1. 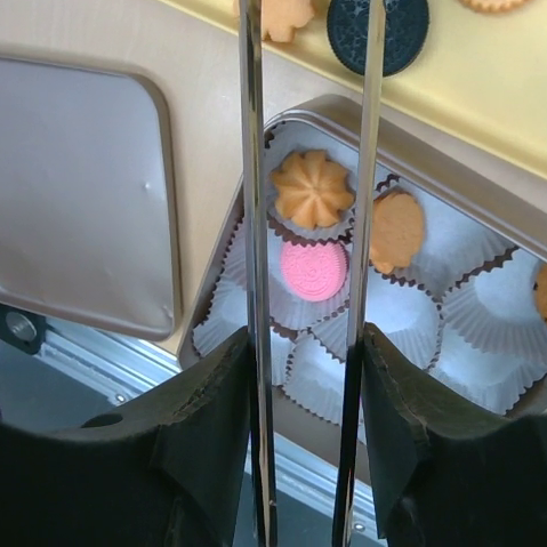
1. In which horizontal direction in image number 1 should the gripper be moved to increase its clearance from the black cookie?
left
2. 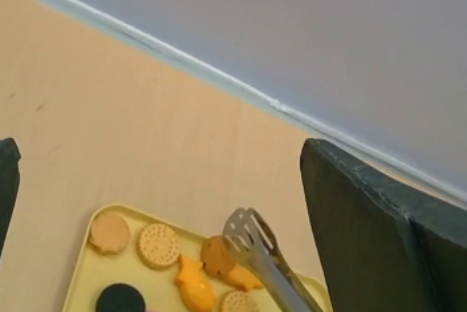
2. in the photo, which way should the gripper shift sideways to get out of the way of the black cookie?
right
